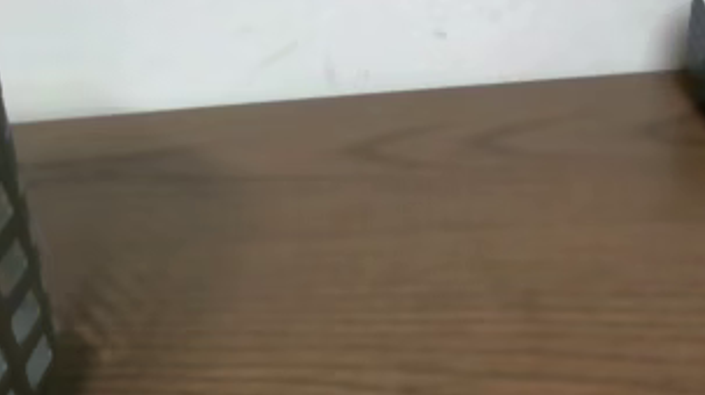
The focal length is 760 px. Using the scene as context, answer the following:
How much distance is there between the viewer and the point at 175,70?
62.0 cm

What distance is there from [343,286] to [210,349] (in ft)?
0.26

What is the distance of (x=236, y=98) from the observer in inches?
24.81

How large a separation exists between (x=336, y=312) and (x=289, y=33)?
28.9cm

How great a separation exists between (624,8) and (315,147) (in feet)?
0.85

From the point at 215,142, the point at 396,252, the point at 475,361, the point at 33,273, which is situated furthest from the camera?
the point at 215,142

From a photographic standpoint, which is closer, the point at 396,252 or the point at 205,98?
the point at 396,252

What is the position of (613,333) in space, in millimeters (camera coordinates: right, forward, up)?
(121, 351, -64)

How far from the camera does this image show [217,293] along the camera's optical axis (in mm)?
410

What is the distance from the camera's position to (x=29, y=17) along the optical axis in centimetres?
60.2

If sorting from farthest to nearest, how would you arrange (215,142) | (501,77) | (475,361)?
(501,77) > (215,142) > (475,361)

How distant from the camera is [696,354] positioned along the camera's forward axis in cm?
33.4

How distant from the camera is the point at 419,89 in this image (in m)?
0.62

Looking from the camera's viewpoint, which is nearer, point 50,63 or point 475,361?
point 475,361

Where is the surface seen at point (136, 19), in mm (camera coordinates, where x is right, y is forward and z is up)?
(-171, 600, 140)

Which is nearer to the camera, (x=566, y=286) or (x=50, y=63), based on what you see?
(x=566, y=286)

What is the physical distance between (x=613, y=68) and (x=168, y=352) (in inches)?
16.37

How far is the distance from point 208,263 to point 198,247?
20 millimetres

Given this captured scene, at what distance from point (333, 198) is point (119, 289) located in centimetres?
14.3

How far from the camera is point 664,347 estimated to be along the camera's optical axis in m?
0.34

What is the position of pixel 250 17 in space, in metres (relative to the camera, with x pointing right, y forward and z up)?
(-0.080, 0.596, 0.141)

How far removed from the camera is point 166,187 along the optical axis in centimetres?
51.9

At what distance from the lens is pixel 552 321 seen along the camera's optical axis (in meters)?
0.36
